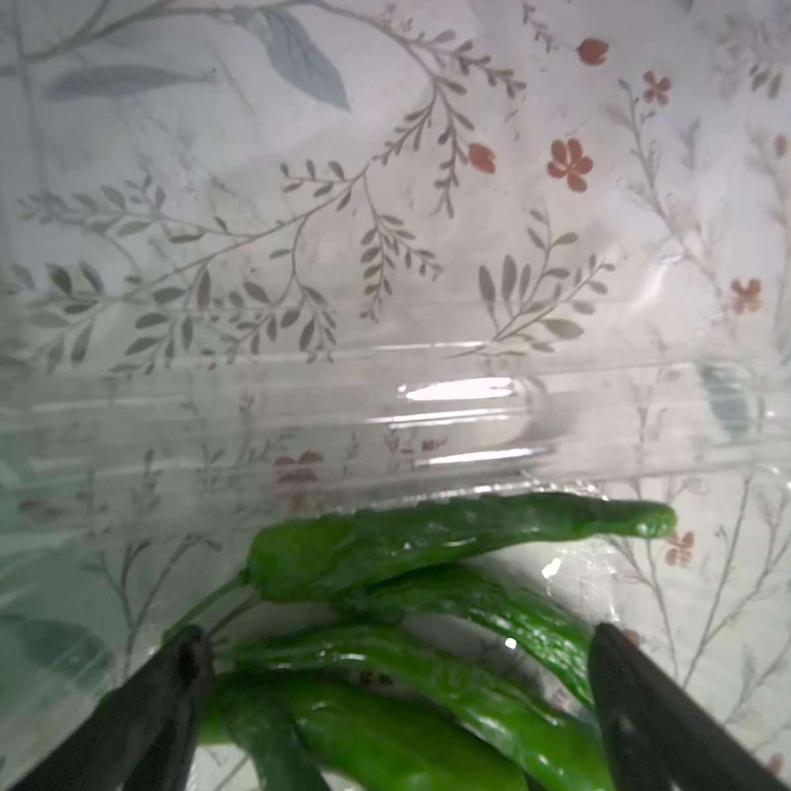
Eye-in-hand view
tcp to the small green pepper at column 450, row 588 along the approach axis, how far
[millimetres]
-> 25 mm.
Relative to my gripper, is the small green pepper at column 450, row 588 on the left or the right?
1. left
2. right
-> 2
